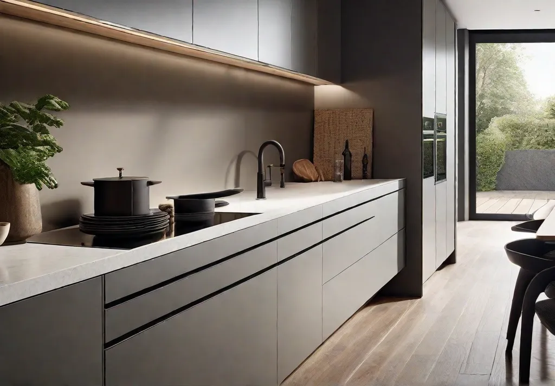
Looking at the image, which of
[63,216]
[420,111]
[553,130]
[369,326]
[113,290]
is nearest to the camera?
[113,290]

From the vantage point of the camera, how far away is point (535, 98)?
842 cm

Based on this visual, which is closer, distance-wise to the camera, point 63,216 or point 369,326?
point 63,216

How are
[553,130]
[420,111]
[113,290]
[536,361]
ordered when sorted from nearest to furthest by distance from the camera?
[113,290], [536,361], [420,111], [553,130]

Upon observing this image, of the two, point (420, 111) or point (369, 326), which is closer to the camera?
point (369, 326)

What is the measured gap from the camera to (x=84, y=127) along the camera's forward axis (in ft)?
7.73

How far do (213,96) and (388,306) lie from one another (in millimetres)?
2023

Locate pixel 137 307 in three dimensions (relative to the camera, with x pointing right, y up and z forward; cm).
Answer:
(-39, -31, 164)

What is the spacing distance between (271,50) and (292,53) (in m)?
0.35

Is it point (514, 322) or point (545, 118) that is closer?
point (514, 322)

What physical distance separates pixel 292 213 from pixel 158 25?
3.18 feet

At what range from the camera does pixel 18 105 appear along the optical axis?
5.90 feet

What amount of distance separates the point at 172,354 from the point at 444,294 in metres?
3.23

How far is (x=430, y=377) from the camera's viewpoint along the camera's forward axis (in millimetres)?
2938

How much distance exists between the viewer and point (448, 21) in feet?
18.4

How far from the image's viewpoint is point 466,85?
847 cm

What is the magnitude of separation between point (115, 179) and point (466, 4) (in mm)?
5544

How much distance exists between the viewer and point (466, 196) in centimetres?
859

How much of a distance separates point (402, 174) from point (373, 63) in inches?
34.6

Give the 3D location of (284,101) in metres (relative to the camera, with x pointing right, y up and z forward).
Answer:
(0.05, 0.65, 4.23)

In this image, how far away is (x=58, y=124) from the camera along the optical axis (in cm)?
186

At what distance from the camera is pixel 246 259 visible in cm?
225

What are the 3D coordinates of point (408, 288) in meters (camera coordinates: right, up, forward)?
(1.01, -0.74, 4.59)
